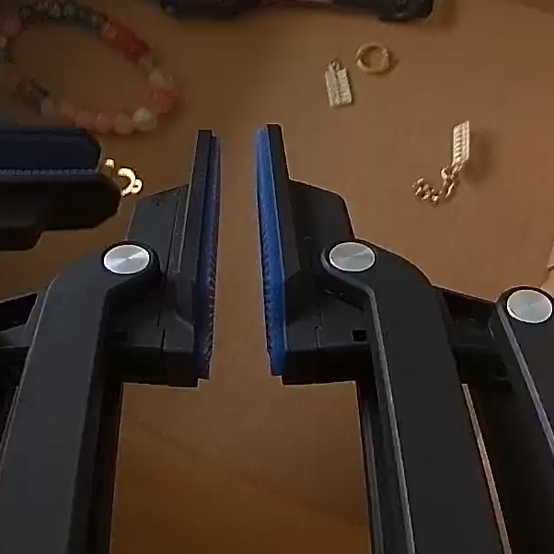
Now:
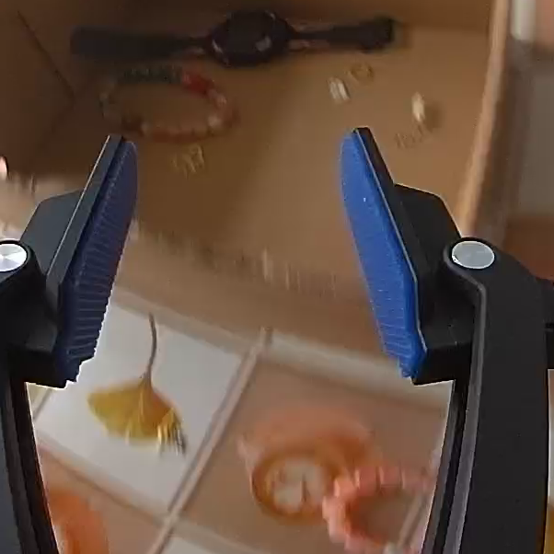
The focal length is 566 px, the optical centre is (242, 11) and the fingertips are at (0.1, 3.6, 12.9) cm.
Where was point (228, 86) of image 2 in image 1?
[171, 55]
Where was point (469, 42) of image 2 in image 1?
[548, 34]
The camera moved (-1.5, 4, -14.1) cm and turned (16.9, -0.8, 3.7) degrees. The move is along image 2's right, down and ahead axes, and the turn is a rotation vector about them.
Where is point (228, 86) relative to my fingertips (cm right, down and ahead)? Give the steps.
Match in image 1: (171, 55)
Lens distortion: small
Corrected for the turn = (171, 55) rotated by (-16.9, 0.8, -3.7) degrees = (183, 237)
Disparity in y = 237 − 86 = 151 px
Pixels from centre = 237 − 11 = 226 px
Depth = (focal length × move down − pixels from centre × move ahead) ÷ disparity = (566 × 4 − 226 × (-14.1)) ÷ 151 = (2264 − (-3186.6)) ÷ 151 = 5450.6 ÷ 151 = 36.1 cm
Right of the camera = (x − centre x) × depth ÷ focal length = (228 − 242) × 36.1 ÷ 566 = -0.9 cm
Down from the camera = (y − centre y) × depth ÷ focal length = (86 − 11) × 36.1 ÷ 566 = 4.8 cm
From the fingertips = (right, down, depth) − fingertips = (-0.9, 4.8, 36.1) − (0.1, 3.6, 12.9) = (-1.0, 1.2, 23.2) cm
Would the fingertips close on that exact spot? no
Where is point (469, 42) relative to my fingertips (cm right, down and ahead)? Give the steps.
Match in image 1: (548, 34)
Lens distortion: large, but it has little effect on this depth
Corrected for the turn = (548, 34) rotated by (-16.9, 0.8, -3.7) degrees = (581, 187)
Disparity in y = 187 − 42 = 145 px
Pixels from centre = 187 − 11 = 176 px
Depth = (focal length × move down − pixels from centre × move ahead) ÷ disparity = (566 × 4 − 176 × (-14.1)) ÷ 145 = (2264 − (-2481.6)) ÷ 145 = 4745.6 ÷ 145 = 32.7 cm
Right of the camera ≈ 13.9 cm
Down from the camera ≈ 1.9 cm
From the fingertips = (right, down, depth) − fingertips = (13.9, 1.9, 32.7) − (0.1, 3.6, 12.9) = (13.8, -1.7, 19.8) cm
Would the fingertips close on that exact spot? no
